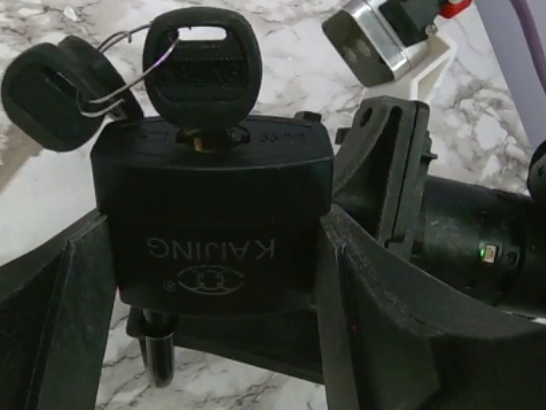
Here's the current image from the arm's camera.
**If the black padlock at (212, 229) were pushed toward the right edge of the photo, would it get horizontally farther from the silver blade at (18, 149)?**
Yes.

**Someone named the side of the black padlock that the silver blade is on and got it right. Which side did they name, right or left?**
Left.

